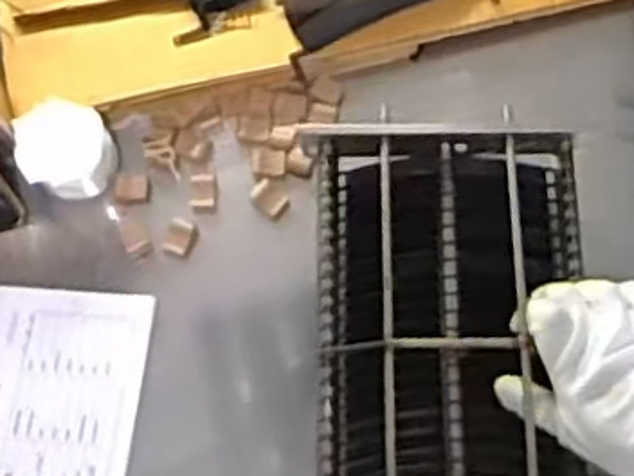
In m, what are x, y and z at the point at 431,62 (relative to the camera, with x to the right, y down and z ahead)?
(0.096, -0.148, 0.846)

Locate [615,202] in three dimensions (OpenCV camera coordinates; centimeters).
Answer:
(27.3, -3.2, 92.2)

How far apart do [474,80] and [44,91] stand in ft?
1.168

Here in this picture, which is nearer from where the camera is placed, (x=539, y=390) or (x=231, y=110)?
(x=539, y=390)

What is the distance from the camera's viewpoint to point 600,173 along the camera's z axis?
922mm

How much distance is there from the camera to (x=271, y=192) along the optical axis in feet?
2.670

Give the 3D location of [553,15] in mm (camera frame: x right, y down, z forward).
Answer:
(199, -187, 840)

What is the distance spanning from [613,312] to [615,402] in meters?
0.056

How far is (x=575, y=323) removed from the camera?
64.4 centimetres

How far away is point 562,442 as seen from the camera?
0.646m

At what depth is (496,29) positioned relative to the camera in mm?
840

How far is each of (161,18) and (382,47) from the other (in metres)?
0.185

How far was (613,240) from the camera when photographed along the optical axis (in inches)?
36.59

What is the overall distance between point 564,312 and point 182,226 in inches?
12.50

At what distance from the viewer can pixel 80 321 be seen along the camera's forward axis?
31.20 inches

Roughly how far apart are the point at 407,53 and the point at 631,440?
37.4 centimetres

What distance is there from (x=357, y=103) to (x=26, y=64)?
0.890ft

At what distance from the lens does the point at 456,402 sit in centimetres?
68.7

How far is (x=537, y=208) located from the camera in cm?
74.4
